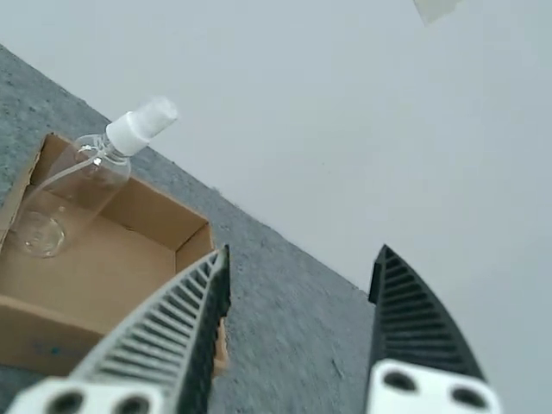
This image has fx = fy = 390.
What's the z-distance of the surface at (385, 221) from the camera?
approximately 687 millimetres
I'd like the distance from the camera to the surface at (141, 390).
approximately 75 millimetres
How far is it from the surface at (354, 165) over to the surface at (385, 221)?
approximately 141 millimetres
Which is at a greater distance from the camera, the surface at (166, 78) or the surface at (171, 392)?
the surface at (166, 78)
